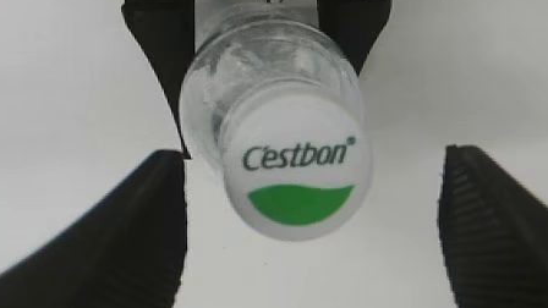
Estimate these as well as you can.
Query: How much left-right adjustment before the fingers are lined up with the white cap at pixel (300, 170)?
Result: 4 mm left
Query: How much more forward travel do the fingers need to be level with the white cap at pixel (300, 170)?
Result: 12 mm
